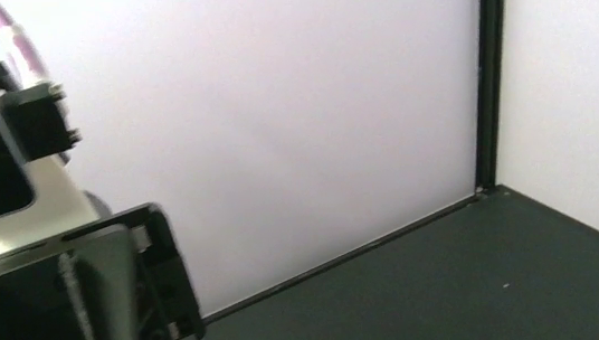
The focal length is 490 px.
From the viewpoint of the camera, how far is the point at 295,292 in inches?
29.62

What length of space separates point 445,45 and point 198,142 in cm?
43.9

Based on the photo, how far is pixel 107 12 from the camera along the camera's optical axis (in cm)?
57.8

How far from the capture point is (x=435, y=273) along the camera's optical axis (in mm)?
738

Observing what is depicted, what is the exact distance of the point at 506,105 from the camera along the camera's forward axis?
0.876 metres

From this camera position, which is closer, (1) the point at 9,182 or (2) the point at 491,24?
(1) the point at 9,182

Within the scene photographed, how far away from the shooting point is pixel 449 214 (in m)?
0.883

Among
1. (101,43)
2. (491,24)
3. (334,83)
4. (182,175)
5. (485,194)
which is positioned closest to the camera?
(101,43)

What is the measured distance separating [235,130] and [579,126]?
0.522m

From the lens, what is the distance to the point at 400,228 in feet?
2.929

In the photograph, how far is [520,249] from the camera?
0.756m

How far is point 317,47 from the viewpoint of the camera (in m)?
0.721

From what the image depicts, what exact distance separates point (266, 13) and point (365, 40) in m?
0.169

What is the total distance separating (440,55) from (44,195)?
758mm

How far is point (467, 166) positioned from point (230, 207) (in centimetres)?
48.3

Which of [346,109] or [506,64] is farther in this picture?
[506,64]

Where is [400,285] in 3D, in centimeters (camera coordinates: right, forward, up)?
(15.2, 72.6, -17.5)

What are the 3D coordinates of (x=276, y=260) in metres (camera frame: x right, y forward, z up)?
(-0.040, 0.827, -0.156)

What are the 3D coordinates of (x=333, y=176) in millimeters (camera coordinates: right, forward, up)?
(56, 817, -12)

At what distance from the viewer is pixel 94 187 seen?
2.098 ft

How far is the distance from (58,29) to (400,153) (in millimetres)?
566

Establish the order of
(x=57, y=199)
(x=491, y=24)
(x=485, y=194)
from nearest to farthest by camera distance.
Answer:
(x=57, y=199)
(x=491, y=24)
(x=485, y=194)
